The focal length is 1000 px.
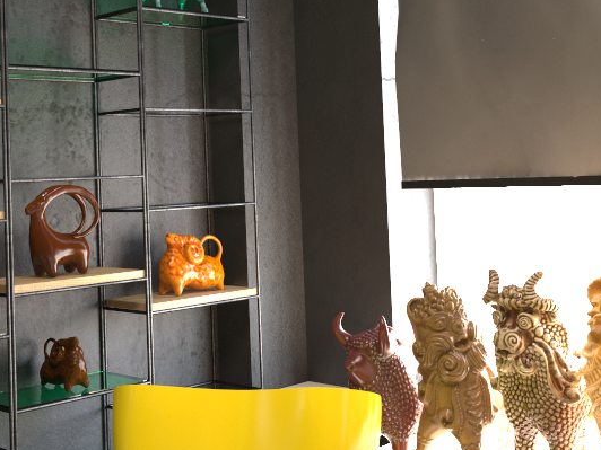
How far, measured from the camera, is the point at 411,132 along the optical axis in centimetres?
353

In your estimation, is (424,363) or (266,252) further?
(266,252)

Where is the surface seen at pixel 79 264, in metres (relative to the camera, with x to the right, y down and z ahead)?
(-0.70, 0.12, 3.20)

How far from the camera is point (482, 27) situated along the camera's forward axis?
3297 millimetres

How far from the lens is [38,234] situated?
3.12 meters

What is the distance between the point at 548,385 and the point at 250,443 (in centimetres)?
76

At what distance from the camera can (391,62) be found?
3649 millimetres

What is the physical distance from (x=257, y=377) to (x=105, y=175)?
0.94 m

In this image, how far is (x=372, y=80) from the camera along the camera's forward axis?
3641 millimetres

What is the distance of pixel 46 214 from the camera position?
10.9 ft

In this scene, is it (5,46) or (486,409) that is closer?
(486,409)

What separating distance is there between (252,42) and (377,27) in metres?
0.49

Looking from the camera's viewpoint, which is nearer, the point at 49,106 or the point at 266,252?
the point at 49,106

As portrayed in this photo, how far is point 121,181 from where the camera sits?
140 inches

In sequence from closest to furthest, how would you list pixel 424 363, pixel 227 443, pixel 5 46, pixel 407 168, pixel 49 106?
pixel 227 443 → pixel 424 363 → pixel 5 46 → pixel 49 106 → pixel 407 168

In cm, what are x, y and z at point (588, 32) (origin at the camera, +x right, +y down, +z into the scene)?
(88, -59, 301)

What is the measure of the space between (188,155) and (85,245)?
2.26 feet

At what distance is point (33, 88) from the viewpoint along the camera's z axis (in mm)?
3286

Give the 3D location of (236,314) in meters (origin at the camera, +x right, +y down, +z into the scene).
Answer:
(-0.24, 0.33, 3.80)

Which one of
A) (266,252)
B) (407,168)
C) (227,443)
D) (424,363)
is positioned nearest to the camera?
(227,443)

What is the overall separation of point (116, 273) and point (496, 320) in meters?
1.27

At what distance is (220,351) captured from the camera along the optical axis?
3875 mm

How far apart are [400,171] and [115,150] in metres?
1.04
